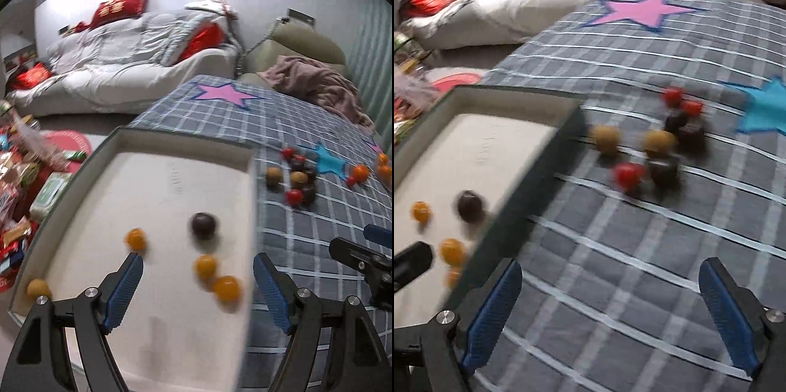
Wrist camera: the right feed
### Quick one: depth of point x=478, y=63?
About 1708 mm.

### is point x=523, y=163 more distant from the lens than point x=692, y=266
Yep.

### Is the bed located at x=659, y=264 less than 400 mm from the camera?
Yep.

